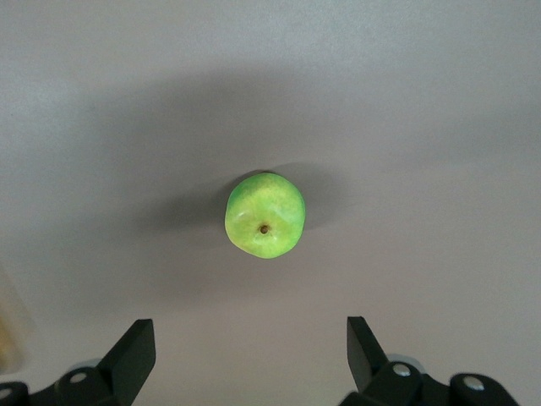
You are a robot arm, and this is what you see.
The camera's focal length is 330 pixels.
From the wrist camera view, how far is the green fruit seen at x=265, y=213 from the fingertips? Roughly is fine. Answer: 14 centimetres
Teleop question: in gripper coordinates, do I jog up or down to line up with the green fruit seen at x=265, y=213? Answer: up
